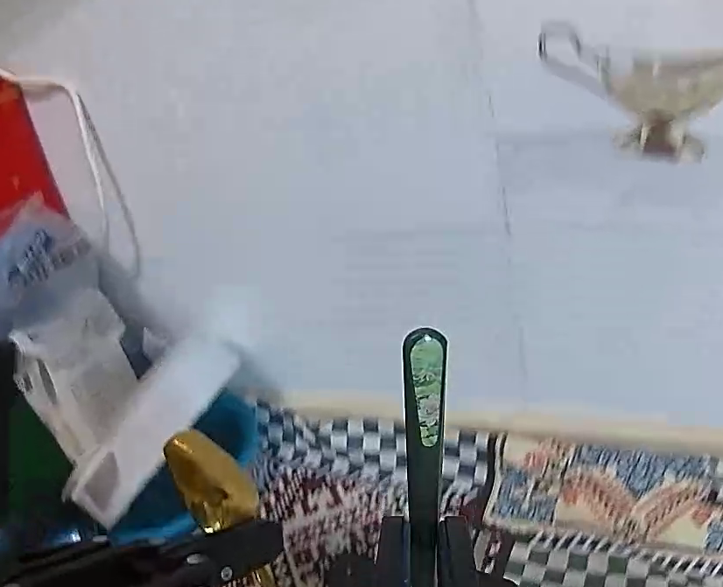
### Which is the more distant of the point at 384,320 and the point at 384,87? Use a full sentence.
Comparing how far the point at 384,320 and the point at 384,87 are from the camera, the farther is the point at 384,320.

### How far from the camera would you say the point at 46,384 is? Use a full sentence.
The distance from the camera to the point at 46,384 is 34.4 centimetres.

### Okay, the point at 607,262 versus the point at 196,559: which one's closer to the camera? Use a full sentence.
When the point at 607,262 and the point at 196,559 are compared by distance to the camera, the closer is the point at 196,559.

